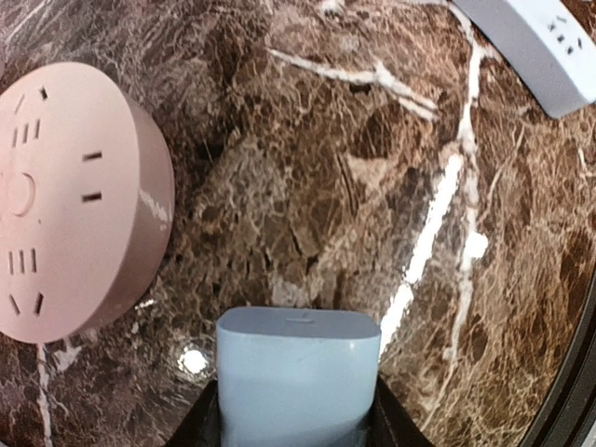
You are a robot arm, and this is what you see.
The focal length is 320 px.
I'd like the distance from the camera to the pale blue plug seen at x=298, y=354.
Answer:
About 67 mm.
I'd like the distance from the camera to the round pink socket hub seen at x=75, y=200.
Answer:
About 81 mm.
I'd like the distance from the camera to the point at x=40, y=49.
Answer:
About 119 mm.
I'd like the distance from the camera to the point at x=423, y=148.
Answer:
About 111 mm.
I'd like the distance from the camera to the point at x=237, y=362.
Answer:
About 69 mm.
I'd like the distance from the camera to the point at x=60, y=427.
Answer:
About 101 mm.
